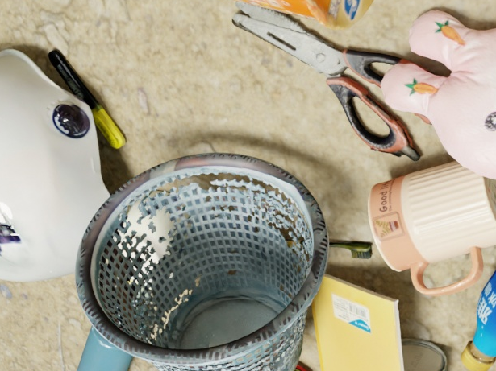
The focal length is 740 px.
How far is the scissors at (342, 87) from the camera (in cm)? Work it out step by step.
Edges: (238, 2), (416, 161)
Physical size parallel to the image plane ≈ 21.7 cm
Apparent size = √((416 − 238)² + (161 − 2)²) = 239 px
Distance = focal length × physical size ÷ apparent size = 740 × 21.7 ÷ 239 = 67.2 cm
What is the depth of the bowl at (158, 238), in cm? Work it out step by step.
Edges: (142, 197), (142, 270)
Physical size parallel to the image plane ≈ 8.1 cm
Apparent size = 270 − 197 = 73 px
Distance = focal length × physical size ÷ apparent size = 740 × 8.1 ÷ 73 = 82.1 cm
